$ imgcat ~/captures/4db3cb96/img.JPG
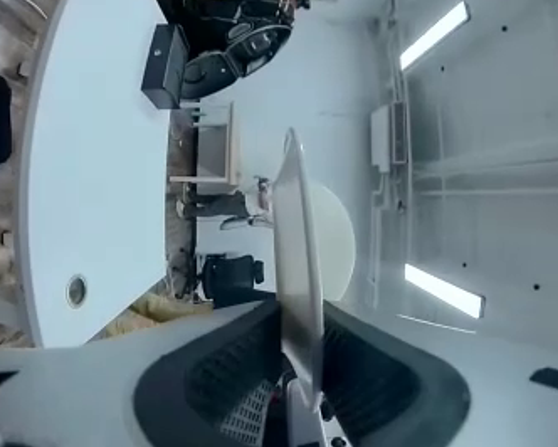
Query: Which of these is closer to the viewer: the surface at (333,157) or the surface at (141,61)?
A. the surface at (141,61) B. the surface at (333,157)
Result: A
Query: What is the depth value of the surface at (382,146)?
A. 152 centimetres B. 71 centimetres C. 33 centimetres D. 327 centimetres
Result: D
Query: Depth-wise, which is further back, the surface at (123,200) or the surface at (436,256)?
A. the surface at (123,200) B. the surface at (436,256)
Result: B
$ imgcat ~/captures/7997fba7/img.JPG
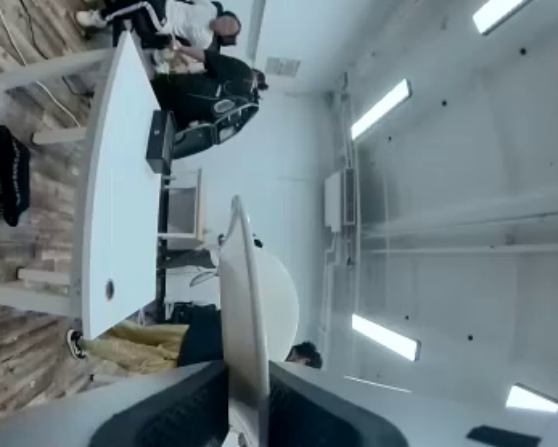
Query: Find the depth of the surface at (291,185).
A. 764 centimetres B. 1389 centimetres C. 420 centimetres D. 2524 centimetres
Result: C
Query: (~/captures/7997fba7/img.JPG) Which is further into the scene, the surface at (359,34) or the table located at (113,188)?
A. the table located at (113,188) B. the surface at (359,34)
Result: B
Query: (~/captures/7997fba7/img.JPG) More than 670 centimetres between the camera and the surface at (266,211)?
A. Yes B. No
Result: B
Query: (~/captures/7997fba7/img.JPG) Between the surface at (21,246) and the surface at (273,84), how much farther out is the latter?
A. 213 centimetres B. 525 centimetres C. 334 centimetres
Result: C
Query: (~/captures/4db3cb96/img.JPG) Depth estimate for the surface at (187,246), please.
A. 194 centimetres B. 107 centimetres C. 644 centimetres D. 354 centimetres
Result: D
